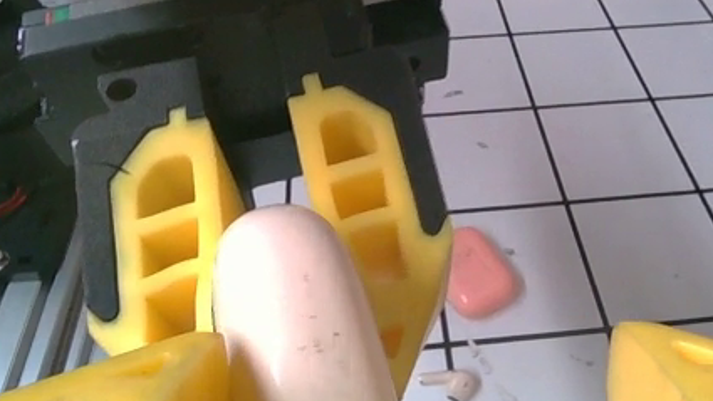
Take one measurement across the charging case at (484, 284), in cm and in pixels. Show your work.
True size ≈ 5.1 cm
Endpoints: (481, 317), (490, 239)
Size in pixels = √((490 − 481)² + (317 − 239)²) = 79 px
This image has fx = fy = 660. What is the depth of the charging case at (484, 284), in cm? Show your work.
Distance from the camera = focal length × true size / size in pixels = 660 × 5.1 / 79 = 42.6 cm
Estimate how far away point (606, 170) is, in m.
0.500
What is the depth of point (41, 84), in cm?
13.8
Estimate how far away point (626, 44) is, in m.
0.608
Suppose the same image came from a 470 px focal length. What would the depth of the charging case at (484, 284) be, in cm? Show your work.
Distance from the camera = focal length × true size / size in pixels = 470 × 5.1 / 79 = 30.3 cm
